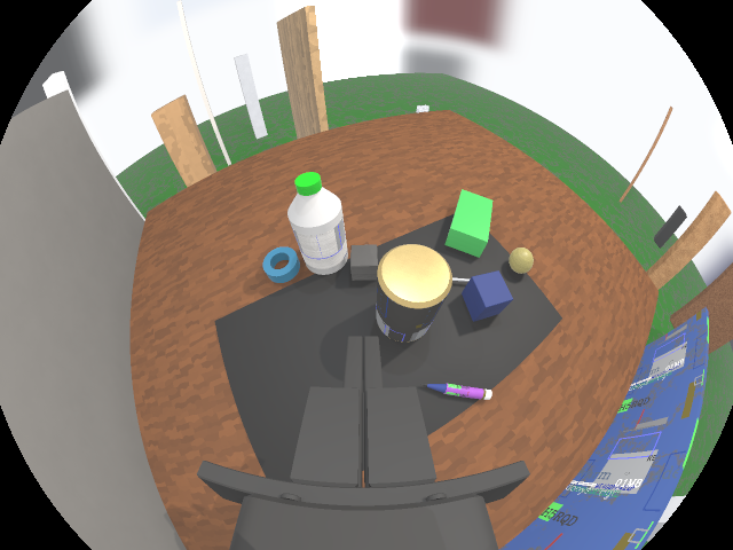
In this image, which is closer: the bottle seen at (318, 225) or the ball seen at (521, 260)? -> The bottle is closest.
Figure out whether the block seen at (363, 262) or the can seen at (410, 290) is nearer the camera. -> The can is nearer the lens.
For the marker seen at (462, 391) and the spot at pixel (197, 136), whose distance to the camera is larger? -> the spot at pixel (197, 136)
